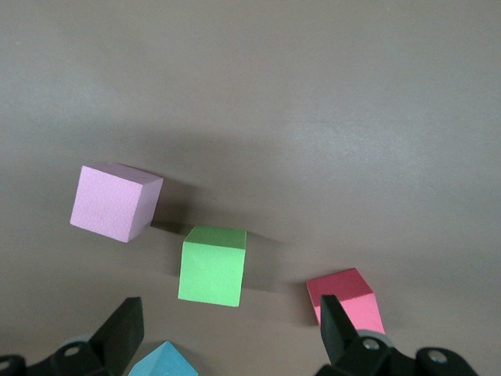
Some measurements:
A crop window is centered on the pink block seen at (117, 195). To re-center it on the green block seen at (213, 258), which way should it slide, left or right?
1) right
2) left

1) right

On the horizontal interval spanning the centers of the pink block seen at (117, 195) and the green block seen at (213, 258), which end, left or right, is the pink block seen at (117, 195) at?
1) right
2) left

2) left

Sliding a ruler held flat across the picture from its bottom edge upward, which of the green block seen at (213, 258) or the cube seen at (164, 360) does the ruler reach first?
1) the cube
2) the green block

1) the cube

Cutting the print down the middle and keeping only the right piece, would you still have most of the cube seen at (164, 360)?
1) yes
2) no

2) no

